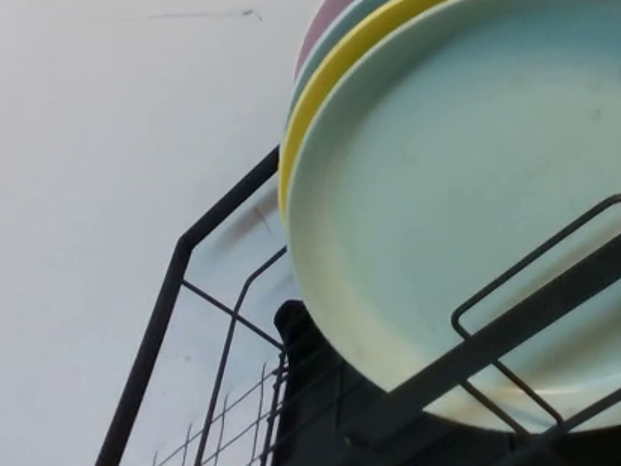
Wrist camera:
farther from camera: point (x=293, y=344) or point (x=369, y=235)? point (x=293, y=344)
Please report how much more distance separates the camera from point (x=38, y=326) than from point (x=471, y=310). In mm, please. 342 millimetres
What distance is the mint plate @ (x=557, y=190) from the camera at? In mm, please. 320 millimetres
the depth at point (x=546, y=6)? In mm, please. 284 millimetres
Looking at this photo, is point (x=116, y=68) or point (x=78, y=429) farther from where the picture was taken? point (x=78, y=429)
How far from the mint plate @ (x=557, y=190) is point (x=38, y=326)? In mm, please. 475 millimetres
